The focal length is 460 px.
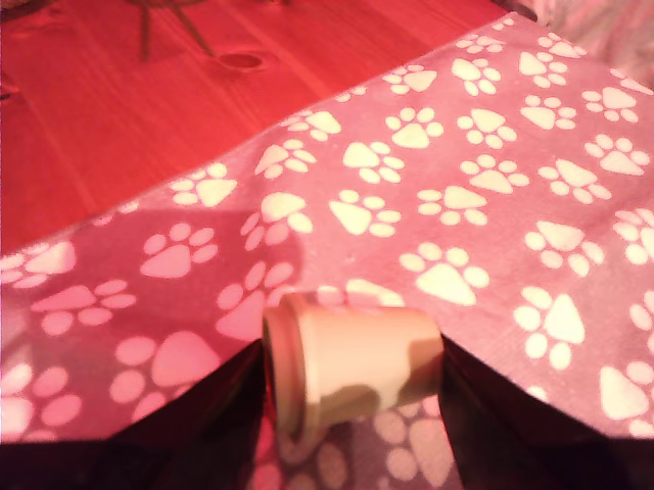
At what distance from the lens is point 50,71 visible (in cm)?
26.4

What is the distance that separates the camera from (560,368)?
17.7 cm

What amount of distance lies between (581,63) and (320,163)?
19.7 cm

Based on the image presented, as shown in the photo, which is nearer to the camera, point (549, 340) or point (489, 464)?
point (489, 464)

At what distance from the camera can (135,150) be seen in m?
0.232

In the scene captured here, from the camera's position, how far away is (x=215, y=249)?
197mm

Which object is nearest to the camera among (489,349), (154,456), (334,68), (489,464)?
(154,456)

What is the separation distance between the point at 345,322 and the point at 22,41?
293 millimetres

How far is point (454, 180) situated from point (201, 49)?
0.583ft

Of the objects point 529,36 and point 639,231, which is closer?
point 639,231

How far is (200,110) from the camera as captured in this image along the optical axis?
0.254 meters

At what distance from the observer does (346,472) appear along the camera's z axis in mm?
151

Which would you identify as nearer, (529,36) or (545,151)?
(545,151)

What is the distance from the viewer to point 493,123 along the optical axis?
26.1 cm

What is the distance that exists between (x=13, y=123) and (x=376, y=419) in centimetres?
23.1

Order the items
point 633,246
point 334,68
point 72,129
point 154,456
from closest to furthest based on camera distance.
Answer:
point 154,456 < point 633,246 < point 72,129 < point 334,68

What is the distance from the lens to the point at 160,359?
0.168 meters

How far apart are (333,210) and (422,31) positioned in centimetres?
17.9

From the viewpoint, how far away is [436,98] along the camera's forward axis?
0.885 feet

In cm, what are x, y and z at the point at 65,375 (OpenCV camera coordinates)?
(-9.2, 4.4, 16.2)

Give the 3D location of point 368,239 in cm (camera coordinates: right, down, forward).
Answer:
(1.7, -0.4, 20.7)

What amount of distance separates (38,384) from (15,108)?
0.530 feet

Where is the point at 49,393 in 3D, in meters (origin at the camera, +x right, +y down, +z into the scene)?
(-0.096, 0.049, 0.158)
